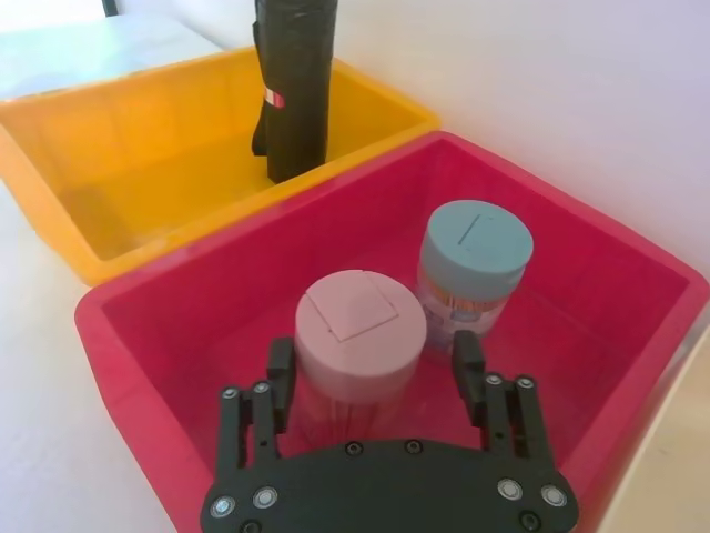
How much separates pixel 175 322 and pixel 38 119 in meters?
0.177

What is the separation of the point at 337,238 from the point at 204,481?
15.6 cm

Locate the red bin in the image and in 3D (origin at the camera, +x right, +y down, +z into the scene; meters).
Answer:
(621, 279), at (0.143, 0.007, 0.233)

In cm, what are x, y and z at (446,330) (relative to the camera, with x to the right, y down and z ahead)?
(4.4, 3.1, 21.4)

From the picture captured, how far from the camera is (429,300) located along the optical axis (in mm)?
208

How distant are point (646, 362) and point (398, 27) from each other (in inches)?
10.99

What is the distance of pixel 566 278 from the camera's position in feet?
0.843

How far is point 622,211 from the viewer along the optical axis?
26.7 cm

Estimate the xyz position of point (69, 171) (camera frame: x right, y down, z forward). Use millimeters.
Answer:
(-200, -66, 300)

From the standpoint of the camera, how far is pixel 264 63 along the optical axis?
0.871 ft

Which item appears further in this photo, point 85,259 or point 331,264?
point 331,264

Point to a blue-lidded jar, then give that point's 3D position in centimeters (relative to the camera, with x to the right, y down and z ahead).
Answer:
[476, 261], at (5.1, -0.2, 18.5)

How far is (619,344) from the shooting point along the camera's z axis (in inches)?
9.78

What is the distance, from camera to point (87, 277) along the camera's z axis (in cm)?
18.5

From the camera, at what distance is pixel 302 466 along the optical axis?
0.111 meters

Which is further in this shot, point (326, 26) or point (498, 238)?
point (326, 26)

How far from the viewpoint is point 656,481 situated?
209mm

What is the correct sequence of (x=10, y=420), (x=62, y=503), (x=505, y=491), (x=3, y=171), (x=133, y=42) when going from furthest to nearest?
1. (x=133, y=42)
2. (x=3, y=171)
3. (x=10, y=420)
4. (x=62, y=503)
5. (x=505, y=491)

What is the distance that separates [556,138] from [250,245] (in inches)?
8.06

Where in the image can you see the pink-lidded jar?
[361,343]
